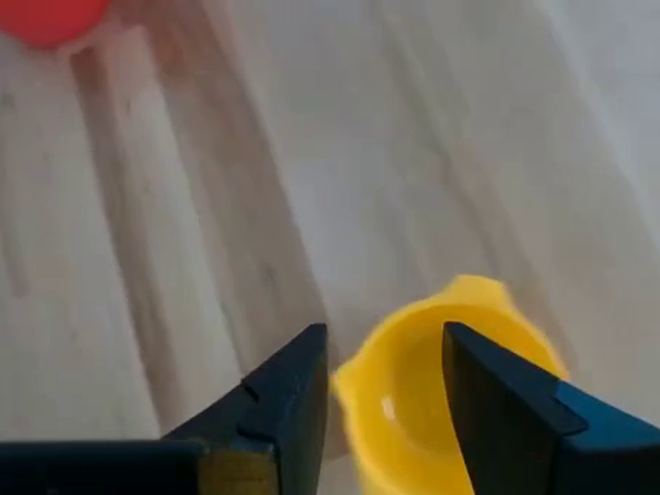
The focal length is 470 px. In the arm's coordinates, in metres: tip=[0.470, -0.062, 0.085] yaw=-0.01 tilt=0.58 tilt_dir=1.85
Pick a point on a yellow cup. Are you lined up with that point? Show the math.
Yellow cup: pixel (390, 388)
Going straight down, the gripper lands at: (410, 346)
Gap right in the image ≈ -0.009 m
Gap up in the image ≈ -0.017 m
Image right, in the arm's axes = (cos(yaw), sin(yaw)) = (cos(-0.01), sin(-0.01)) = (1.000, -0.010)
Image up, in the arm's axes = (-sin(yaw), cos(yaw)) = (0.010, 1.000)
Move = gap right × image right + gap up × image up = -0.009 × (1.000, -0.010) + (-0.017) × (0.010, 1.000) = (-0.009, -0.017) m
Goal = tip + move = (0.470, -0.062) + (-0.009, -0.017) = (0.461, -0.079) m
Length of the move = √((-0.009)² + (-0.017)²) = 0.019 m
Lined up (within 0.02 m)? 0.019 < 0.02, so yes
